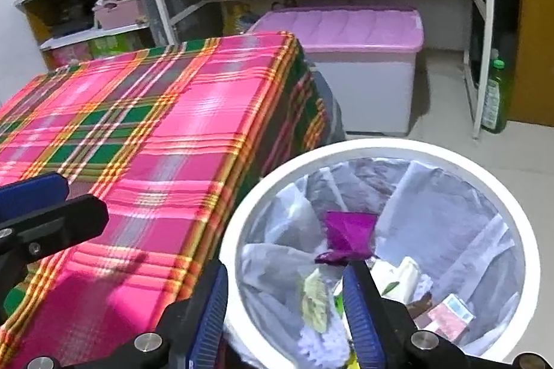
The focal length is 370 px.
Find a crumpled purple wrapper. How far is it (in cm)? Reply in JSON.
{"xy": [348, 233], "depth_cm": 36.7}
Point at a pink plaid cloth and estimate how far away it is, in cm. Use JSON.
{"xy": [141, 131], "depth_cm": 38.5}
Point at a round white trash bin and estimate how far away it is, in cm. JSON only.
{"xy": [528, 251], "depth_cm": 22.7}
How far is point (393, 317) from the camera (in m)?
0.087
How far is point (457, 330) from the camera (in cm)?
26.0
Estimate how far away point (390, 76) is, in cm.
96.1
